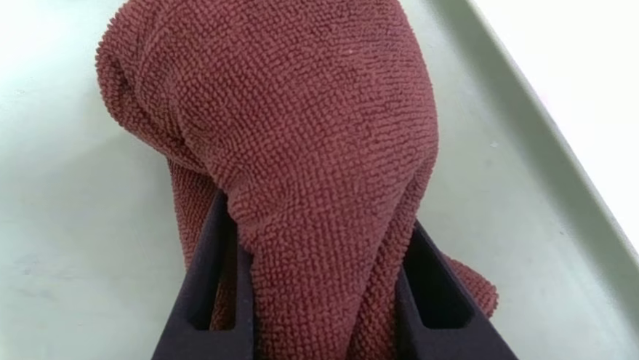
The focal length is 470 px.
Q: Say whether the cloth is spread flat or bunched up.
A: Bunched up
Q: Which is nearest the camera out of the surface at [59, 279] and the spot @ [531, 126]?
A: the surface at [59, 279]
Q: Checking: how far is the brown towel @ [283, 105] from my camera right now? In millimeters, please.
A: 84 mm
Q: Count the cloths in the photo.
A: One cloth
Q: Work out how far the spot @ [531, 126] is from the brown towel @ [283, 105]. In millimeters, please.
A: 113 mm
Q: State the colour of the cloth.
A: The cloth is reddish-brown.
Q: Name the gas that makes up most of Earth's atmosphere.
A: Nitrogen
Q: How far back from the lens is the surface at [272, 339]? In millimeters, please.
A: 78 mm
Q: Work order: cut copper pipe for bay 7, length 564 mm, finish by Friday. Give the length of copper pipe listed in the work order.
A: 564 mm
